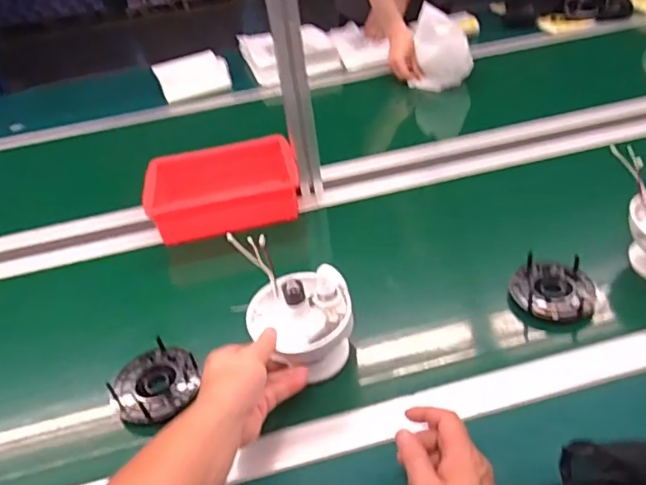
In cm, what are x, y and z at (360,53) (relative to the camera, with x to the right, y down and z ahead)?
(10.1, -50.3, 140.4)

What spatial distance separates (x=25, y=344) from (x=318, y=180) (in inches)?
23.24

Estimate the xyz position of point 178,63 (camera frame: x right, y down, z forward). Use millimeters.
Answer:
(-372, -463, 1371)

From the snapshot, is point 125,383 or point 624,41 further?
point 624,41

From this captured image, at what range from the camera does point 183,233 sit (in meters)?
0.857

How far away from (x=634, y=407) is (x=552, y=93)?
1112 millimetres

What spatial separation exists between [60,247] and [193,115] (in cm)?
57.6

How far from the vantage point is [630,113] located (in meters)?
0.992

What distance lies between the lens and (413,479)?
0.451 m

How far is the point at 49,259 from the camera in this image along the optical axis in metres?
0.942

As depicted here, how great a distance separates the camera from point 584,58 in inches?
54.44

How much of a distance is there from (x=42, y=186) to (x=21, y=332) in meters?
0.552

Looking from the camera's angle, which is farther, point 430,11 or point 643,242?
point 430,11

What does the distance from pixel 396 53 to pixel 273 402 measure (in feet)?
3.066

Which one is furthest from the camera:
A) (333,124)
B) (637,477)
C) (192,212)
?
(333,124)

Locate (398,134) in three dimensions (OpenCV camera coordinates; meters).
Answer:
(0.210, -0.301, 1.479)

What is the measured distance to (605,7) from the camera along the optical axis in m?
1.401

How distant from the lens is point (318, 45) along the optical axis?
144.6cm

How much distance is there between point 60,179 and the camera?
4.520 feet

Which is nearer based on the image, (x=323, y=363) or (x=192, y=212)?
(x=323, y=363)

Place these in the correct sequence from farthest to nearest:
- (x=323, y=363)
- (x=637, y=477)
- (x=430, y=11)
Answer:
1. (x=430, y=11)
2. (x=323, y=363)
3. (x=637, y=477)

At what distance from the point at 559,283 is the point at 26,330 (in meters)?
0.870

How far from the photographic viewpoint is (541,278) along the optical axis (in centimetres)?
68.6
